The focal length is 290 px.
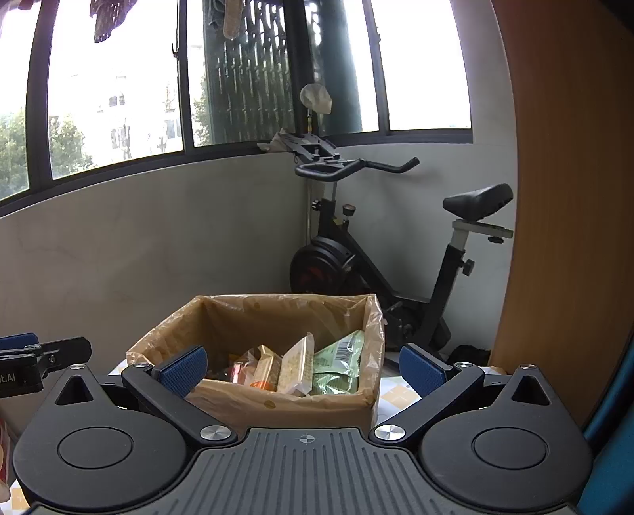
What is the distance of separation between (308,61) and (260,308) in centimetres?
170.4

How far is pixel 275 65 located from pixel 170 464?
6.528ft

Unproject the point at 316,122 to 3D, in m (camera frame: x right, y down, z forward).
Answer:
(0.054, -0.909, 1.567)

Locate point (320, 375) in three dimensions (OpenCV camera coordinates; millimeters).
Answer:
(16, 114, 336)

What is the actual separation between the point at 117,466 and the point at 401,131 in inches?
59.52

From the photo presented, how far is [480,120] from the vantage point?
0.852 meters

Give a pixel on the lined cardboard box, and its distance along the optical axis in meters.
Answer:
[285,404], 0.244 meters

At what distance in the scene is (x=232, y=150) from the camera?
1.357m

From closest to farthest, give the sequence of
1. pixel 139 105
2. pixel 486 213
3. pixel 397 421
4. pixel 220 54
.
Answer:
pixel 397 421
pixel 486 213
pixel 139 105
pixel 220 54

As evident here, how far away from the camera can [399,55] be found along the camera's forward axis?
1085 millimetres

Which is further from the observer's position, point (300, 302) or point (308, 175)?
point (308, 175)

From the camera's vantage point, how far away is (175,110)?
3.759 ft

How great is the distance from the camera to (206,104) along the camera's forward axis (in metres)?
1.292

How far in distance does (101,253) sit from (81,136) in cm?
53.9

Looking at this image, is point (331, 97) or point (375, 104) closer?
point (375, 104)

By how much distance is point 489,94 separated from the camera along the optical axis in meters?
0.779

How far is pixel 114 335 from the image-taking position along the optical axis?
105.5 cm

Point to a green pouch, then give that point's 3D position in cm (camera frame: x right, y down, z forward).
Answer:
(341, 367), at (4.2, 10.7, 34.6)

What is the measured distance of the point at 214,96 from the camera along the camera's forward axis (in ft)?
4.295
